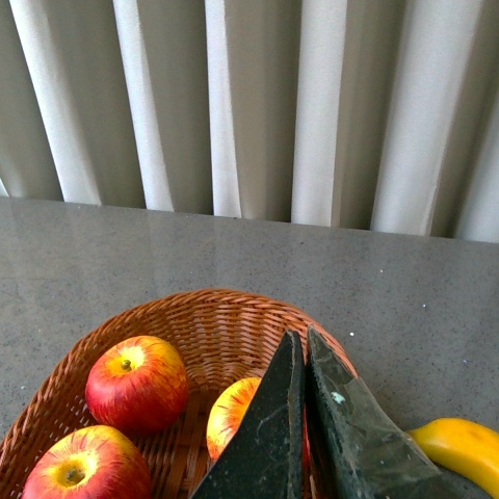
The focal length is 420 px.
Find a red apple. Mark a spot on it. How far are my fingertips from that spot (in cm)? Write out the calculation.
Where the fingertips would meet: pixel (297, 342), depth: about 10.2 cm
Red apple: pixel (94, 463), depth: about 24.4 cm
Forward = object depth - fingertip depth = 24.4 - 10.2 = 14.2 cm
Right of the fingertips: about -10.8 cm
Down from the fingertips: about 10.3 cm
Distance = sqrt(forward^2 + right^2 + down^2) = sqrt(14.2^2 + (-10.8)^2 + 10.3^2) = 20.6 cm
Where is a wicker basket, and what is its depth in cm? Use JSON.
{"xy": [226, 332], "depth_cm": 39.2}
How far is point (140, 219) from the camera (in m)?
0.690
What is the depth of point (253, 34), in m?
0.519
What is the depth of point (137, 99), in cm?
58.8
